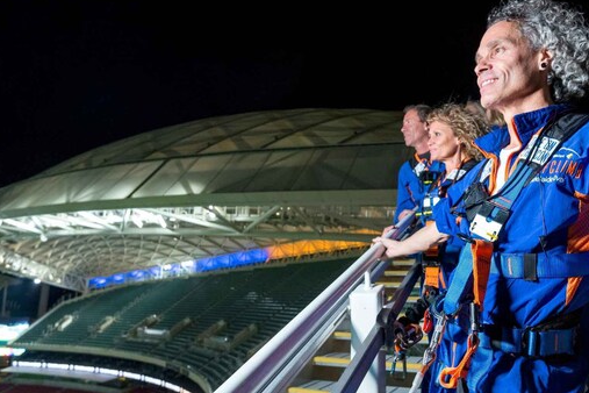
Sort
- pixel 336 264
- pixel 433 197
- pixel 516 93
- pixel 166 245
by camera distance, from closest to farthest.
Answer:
pixel 516 93
pixel 433 197
pixel 336 264
pixel 166 245

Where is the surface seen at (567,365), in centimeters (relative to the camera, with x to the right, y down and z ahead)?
(81, 50, 118)

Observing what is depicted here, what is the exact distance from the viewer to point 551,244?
4.01ft

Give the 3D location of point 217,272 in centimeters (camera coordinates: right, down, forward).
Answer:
(-441, 456, 2609)

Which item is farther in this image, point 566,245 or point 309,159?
point 309,159

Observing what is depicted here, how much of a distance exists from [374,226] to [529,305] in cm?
1343

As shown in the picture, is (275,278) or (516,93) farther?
(275,278)

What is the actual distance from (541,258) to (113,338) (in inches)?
1032

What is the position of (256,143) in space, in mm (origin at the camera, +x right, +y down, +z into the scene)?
(-1157, -1667, 14266)

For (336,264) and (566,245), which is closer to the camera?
(566,245)

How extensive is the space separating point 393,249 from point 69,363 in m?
30.5

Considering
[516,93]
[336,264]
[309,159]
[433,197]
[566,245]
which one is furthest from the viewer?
[336,264]

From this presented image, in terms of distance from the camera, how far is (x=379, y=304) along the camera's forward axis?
1957mm

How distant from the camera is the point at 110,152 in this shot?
17195 millimetres

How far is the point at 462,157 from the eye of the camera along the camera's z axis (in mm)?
2883

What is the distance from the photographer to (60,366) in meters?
27.7

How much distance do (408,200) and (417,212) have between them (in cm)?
86

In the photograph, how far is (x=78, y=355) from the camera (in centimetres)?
2812

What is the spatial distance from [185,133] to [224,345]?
8535 millimetres

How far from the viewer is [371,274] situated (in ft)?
7.45

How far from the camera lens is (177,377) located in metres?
20.5

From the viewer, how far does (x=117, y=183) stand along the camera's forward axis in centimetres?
1376

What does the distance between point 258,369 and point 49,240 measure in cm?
2240
